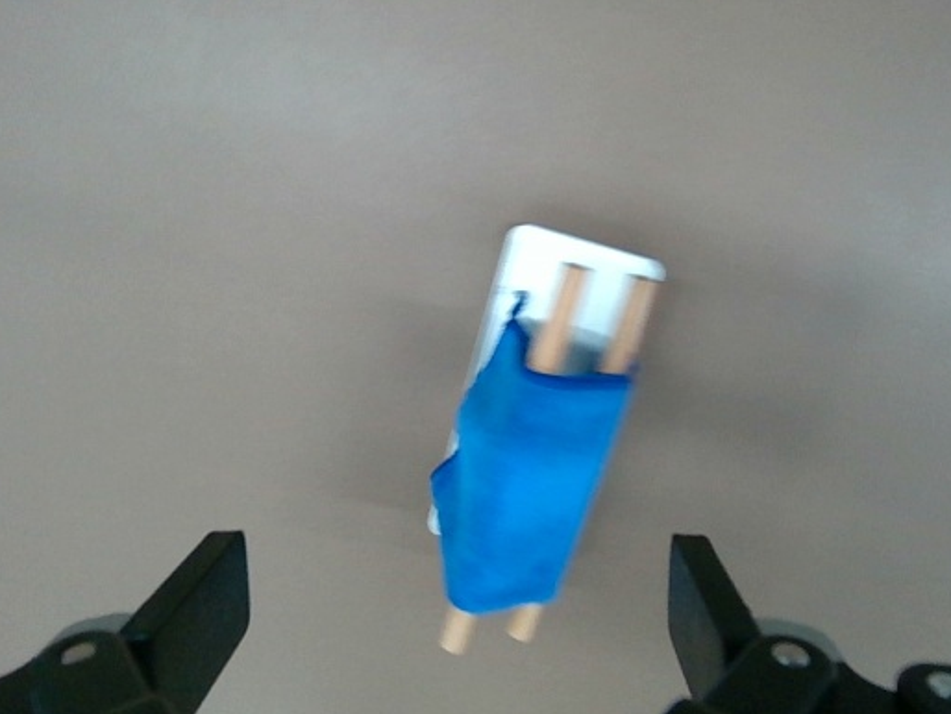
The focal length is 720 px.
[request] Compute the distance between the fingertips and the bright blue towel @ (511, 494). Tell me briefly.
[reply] 238 millimeters.
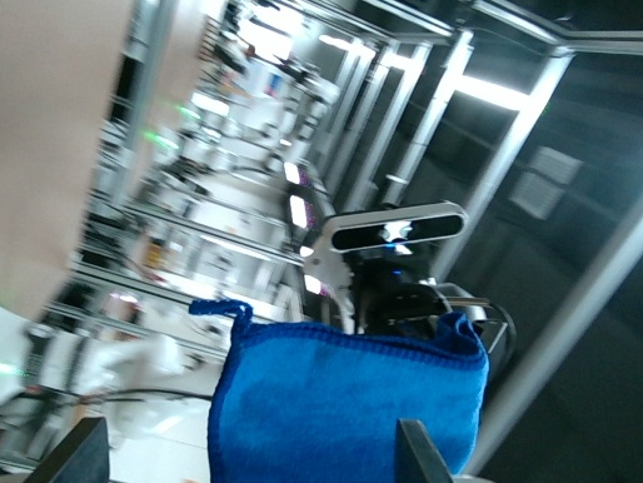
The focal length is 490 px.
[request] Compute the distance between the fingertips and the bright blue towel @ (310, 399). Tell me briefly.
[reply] 51 millimeters.
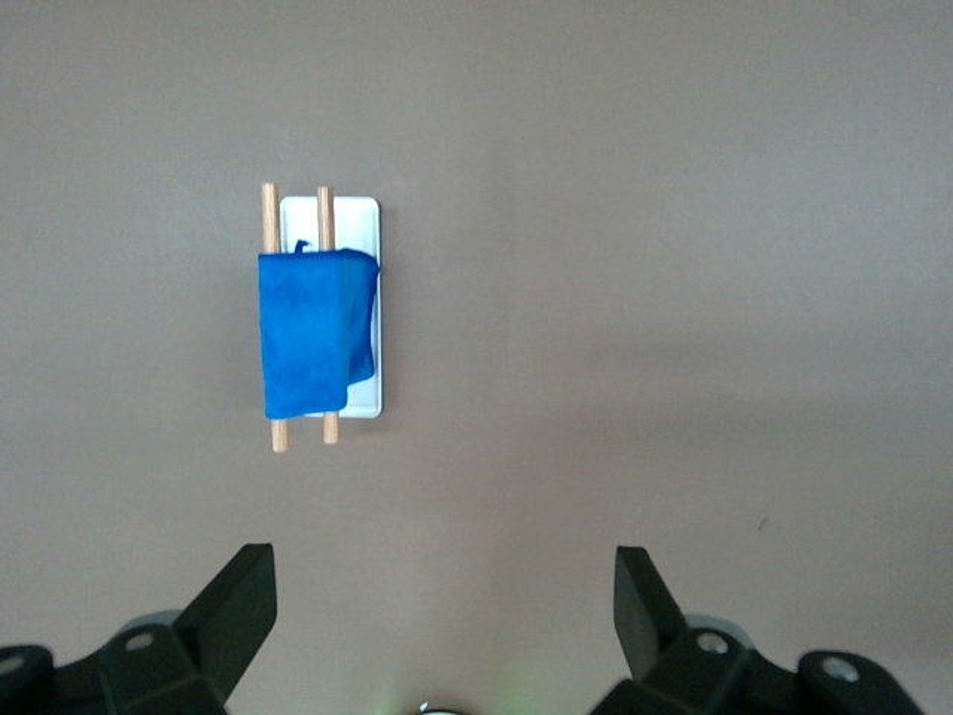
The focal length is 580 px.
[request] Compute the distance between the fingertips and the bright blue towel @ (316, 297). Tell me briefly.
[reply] 403 millimeters.
